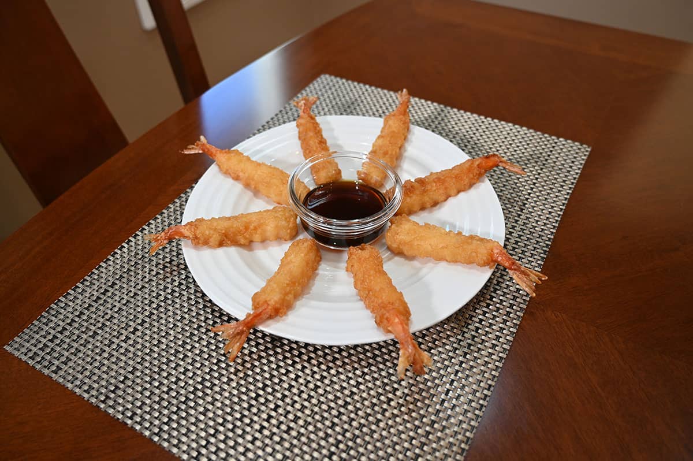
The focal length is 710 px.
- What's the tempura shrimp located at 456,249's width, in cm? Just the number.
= 2.4
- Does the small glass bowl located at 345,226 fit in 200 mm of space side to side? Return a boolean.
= true
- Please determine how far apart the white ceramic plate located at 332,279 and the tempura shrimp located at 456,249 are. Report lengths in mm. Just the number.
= 98
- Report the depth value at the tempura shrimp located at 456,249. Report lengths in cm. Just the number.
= 54.5
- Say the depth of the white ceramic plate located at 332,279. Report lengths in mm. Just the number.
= 551
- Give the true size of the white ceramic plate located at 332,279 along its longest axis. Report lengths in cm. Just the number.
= 25.4
